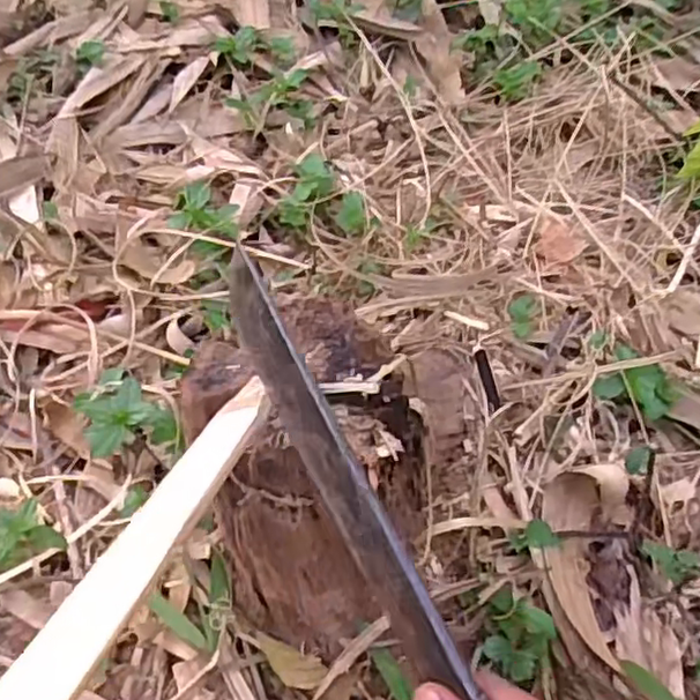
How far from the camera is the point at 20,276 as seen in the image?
0.817m

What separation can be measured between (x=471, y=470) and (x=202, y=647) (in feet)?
0.766

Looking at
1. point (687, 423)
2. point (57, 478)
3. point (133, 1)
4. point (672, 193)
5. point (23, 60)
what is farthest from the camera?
point (133, 1)

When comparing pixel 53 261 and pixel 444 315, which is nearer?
pixel 444 315

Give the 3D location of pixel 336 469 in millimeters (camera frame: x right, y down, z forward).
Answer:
(-6, 52, 323)

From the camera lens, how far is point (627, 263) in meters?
0.712

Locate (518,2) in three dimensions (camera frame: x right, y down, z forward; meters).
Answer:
(0.206, -0.426, 0.911)

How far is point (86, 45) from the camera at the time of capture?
1000 millimetres

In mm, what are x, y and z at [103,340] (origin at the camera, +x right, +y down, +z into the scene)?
(-245, -10, 739)

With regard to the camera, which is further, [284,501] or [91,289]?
[91,289]

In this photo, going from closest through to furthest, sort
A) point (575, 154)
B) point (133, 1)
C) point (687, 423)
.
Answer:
point (687, 423)
point (575, 154)
point (133, 1)

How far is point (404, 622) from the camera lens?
31.6cm

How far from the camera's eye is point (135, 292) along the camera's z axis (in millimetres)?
737

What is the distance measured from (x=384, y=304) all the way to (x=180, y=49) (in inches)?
20.89

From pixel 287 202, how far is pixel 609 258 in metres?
0.332

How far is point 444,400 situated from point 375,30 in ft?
2.047

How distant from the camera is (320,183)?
0.779 metres

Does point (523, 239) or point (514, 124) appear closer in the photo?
point (523, 239)

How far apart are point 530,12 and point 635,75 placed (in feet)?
0.502

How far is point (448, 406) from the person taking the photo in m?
0.572

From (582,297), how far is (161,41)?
704mm

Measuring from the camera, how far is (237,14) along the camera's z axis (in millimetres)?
1045

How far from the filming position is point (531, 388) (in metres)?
0.606
